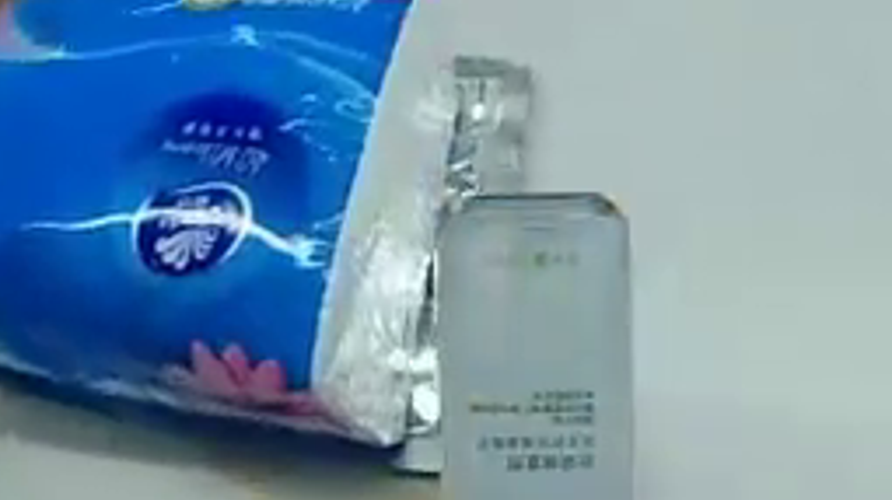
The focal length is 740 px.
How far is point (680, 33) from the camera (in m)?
0.222
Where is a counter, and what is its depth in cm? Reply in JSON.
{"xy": [883, 54], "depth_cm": 21.1}
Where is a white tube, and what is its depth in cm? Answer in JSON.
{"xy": [540, 438], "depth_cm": 10.0}
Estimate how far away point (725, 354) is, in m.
0.167
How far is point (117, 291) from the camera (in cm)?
12.0
